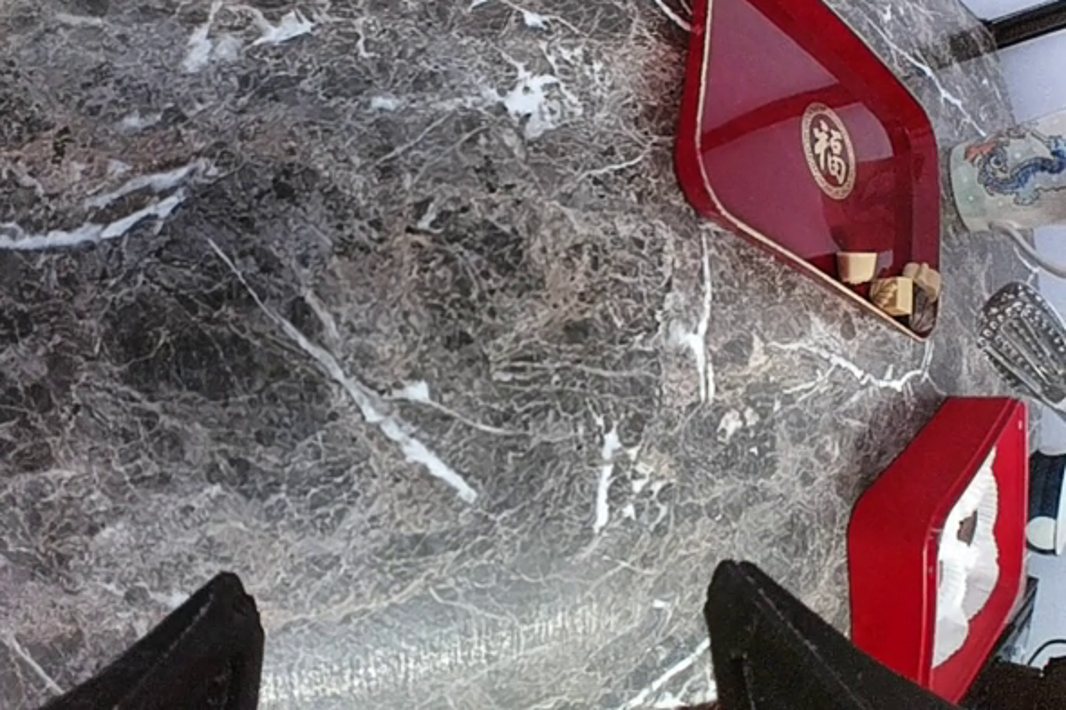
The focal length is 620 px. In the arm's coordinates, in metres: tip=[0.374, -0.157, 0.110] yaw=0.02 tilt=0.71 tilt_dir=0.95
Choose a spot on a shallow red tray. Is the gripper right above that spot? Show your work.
Shallow red tray: pixel (806, 149)
Spot straight below the gripper: (341, 496)
Error right in the image ≈ 0.238 m
Error up in the image ≈ 0.144 m
Image right, in the arm's axes = (cos(yaw), sin(yaw)) = (cos(0.02), sin(0.02)) = (1.000, 0.020)
Image up, in the arm's axes = (-sin(yaw), cos(yaw)) = (-0.020, 1.000)
Move = error right · image right + error up · image up = 0.238 · (1.000, 0.020) + 0.144 · (-0.020, 1.000) = (0.235, 0.149) m
New position = tip + move = (0.374, -0.157) + (0.235, 0.149) = (0.609, -0.008) m
Distance to move = √(0.235² + 0.149²) = 0.278 m
Lined up (within 0.02 m)? 0.278 ≥ 0.02, so no
